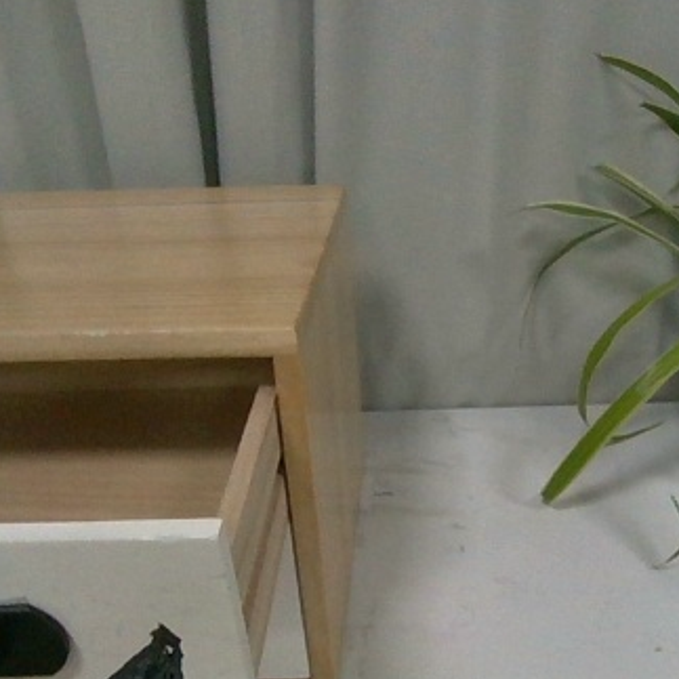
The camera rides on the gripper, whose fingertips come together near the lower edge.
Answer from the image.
Check the distance from my fingertips to the drawer at pixel <104, 495>. (Unit: inches) Leave out the unit.
12.3

